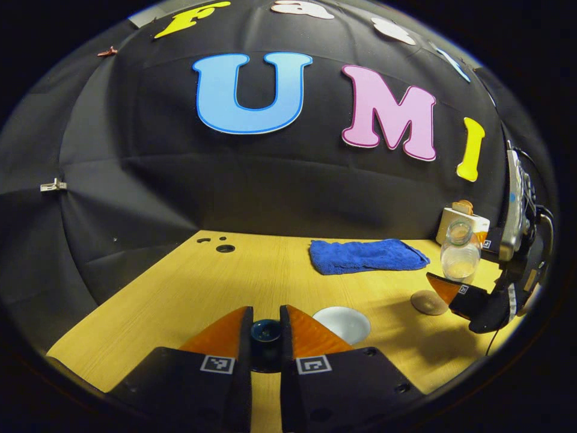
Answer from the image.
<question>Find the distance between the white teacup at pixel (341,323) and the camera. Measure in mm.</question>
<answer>213 mm, roughly.</answer>
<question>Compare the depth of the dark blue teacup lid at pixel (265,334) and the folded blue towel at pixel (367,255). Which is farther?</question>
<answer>Farther: the folded blue towel</answer>
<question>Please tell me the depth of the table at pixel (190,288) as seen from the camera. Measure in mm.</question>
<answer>306 mm or so.</answer>
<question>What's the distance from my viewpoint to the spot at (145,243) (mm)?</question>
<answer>520 mm from the camera.</answer>
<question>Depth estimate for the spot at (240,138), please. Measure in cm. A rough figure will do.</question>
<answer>It's 45 cm away.</answer>
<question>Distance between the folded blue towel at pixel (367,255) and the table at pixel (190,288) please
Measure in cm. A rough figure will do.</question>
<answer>Somewhere around 42 cm.</answer>
